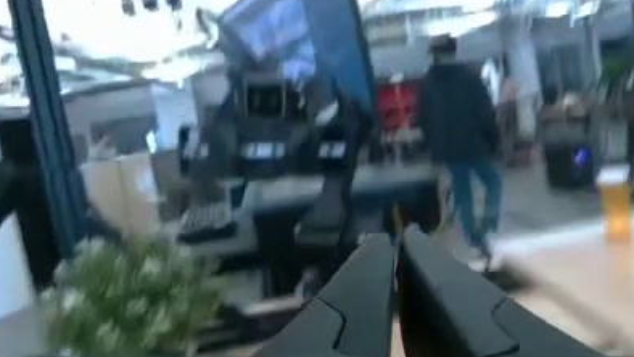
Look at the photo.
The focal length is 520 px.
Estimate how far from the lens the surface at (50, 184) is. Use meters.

Maybe 0.750 meters.

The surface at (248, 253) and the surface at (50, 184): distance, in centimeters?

Looks like 51.3 centimeters.

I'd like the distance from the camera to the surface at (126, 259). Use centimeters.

It's about 58.4 centimeters away.

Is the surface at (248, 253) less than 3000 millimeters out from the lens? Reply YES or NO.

YES

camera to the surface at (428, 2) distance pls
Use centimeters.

Around 390.7 centimeters.

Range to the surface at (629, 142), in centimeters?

It's roughly 367.7 centimeters from the lens.

